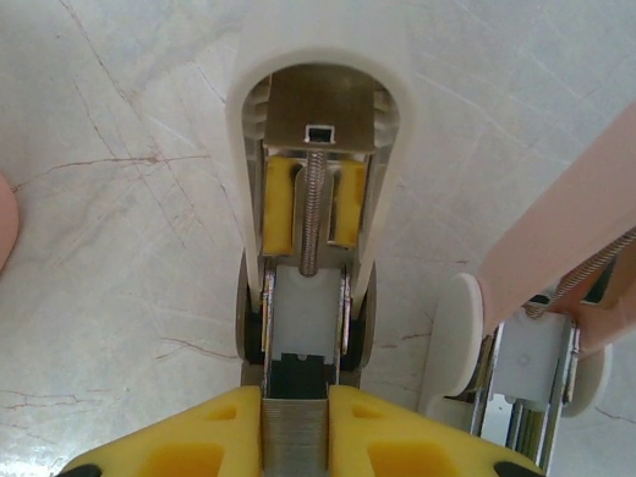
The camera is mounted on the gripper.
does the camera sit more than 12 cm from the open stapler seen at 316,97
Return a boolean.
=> false
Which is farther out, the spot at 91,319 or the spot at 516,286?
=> the spot at 91,319
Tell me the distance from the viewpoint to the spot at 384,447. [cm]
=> 7.1 cm
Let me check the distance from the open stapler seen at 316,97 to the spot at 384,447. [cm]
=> 5.0 cm
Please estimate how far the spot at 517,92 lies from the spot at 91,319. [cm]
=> 11.9 cm
